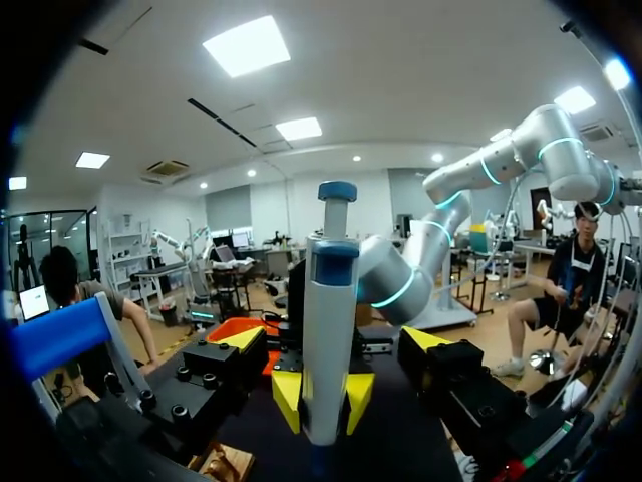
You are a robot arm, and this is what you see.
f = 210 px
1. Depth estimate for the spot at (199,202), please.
approx. 5.47 m
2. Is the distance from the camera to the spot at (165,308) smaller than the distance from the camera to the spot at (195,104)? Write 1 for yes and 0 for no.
0
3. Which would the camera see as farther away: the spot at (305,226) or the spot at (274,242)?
the spot at (305,226)
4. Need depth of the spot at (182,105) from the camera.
approx. 1.50 m
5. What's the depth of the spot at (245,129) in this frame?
approx. 2.51 m
